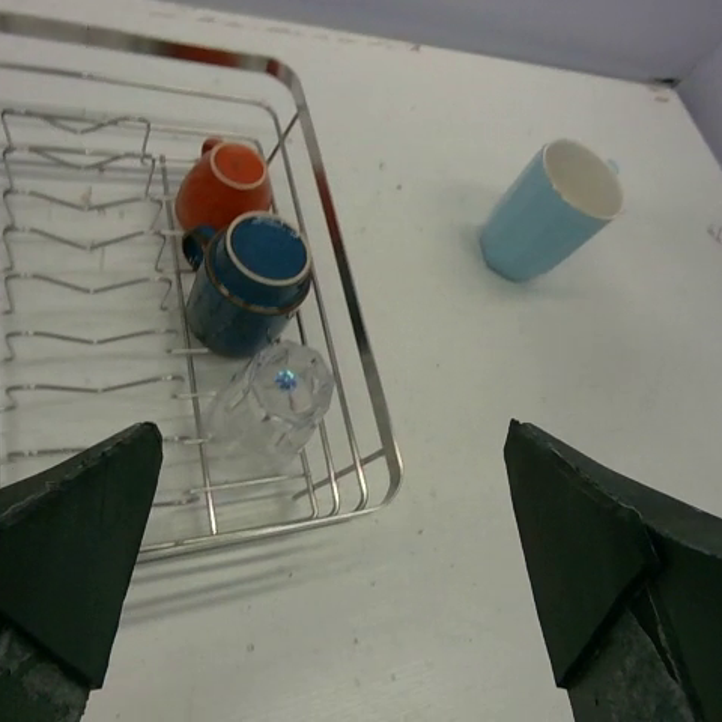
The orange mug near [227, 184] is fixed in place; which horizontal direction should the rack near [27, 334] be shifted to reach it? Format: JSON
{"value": "right"}
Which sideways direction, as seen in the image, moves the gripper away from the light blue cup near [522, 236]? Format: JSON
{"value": "left"}
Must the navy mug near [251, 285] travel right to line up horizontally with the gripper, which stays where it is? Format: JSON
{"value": true}
